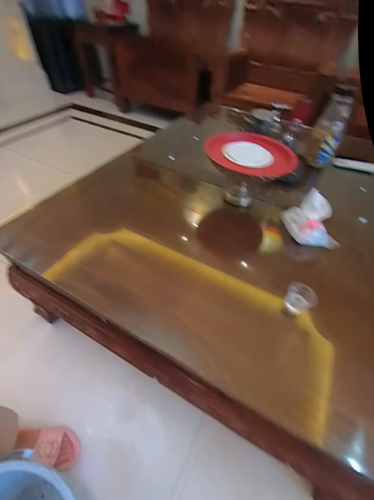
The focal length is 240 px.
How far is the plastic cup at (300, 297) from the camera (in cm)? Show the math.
Opposite edges: (283, 299), (318, 299)
Physical size ≈ 8.4 cm
Size in the image = 318 - 283 = 35 px
Depth = focal length · physical size / size in the image = 240 · 8.4 / 35 = 57.6 cm
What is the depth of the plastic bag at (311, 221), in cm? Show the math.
Opposite edges: (302, 200), (339, 246)
Physical size ≈ 18.1 cm
Size in the image = √((339 - 302)² + (246 - 200)²) = 59 px
Depth = focal length · physical size / size in the image = 240 · 18.1 / 59 = 73.6 cm
